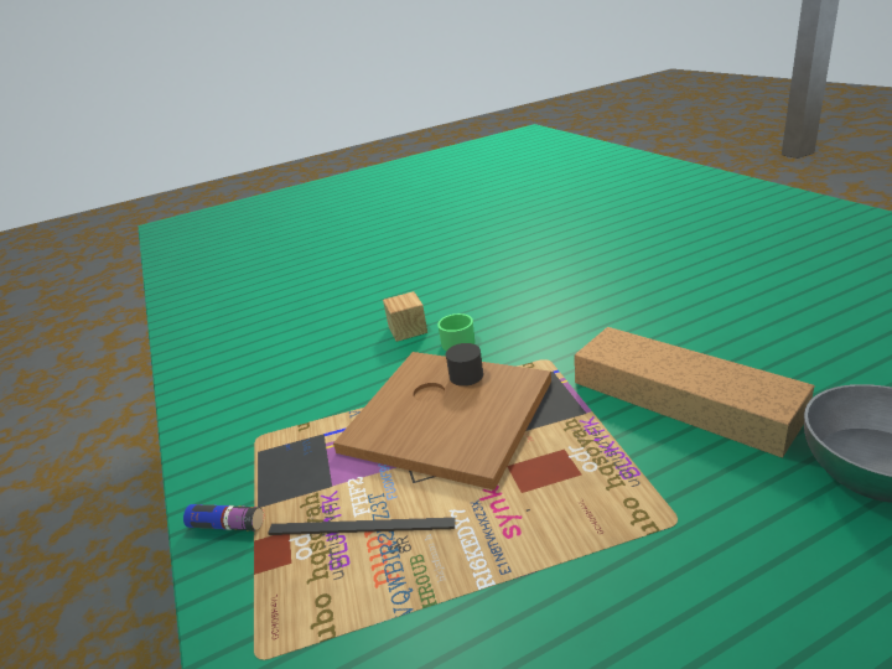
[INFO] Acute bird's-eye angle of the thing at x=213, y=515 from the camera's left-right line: 10 deg
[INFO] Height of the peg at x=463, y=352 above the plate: 3.2 cm
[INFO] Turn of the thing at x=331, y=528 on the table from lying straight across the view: 5 deg
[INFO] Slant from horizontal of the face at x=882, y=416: 61 deg
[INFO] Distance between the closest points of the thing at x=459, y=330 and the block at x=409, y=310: 3.2 cm
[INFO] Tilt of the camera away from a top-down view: 60 deg
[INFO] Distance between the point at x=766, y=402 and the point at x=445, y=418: 30.5 cm
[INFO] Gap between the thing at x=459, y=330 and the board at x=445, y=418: 3.0 cm
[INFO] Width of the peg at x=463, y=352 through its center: 4.0 cm
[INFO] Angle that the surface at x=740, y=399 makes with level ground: 0 deg
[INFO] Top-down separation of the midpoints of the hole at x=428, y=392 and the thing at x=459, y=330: 12.6 cm
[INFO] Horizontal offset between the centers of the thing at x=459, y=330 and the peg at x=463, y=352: 9.8 cm
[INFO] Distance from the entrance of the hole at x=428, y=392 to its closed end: 0.6 cm
